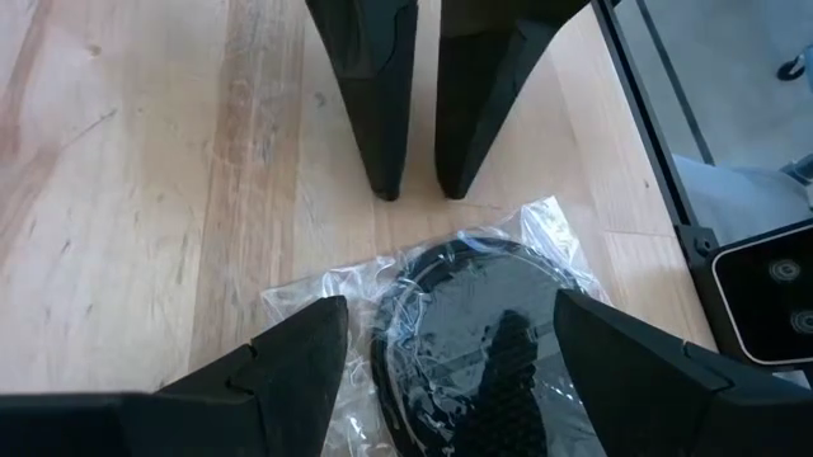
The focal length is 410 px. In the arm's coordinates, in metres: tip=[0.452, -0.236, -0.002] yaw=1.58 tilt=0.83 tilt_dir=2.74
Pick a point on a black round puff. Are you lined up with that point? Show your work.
Black round puff: at (464, 323)
Spot straight below the gripper: (424, 314)
Offset right in the picture ≈ 0.012 m
Offset up in the picture ≈ -0.002 m
Picture right, in the arm's axes = (cos(yaw), sin(yaw)) = (cos(1.58), sin(1.58)) = (-0.009, 1.000)
Picture up, in the arm's axes = (-sin(yaw), cos(yaw)) = (-1.000, -0.009)
Move = offset right × picture right + offset up × picture up = 0.012 × (-0.009, 1.000) + (-0.002) × (-1.000, -0.009) = (0.002, 0.012) m
Target = tip + move = (0.452, -0.236) + (0.002, 0.012) = (0.454, -0.224) m
Distance to move = √(0.002² + 0.012²) = 0.012 m
Lined up (within 0.02 m)? 0.012 < 0.02, so yes
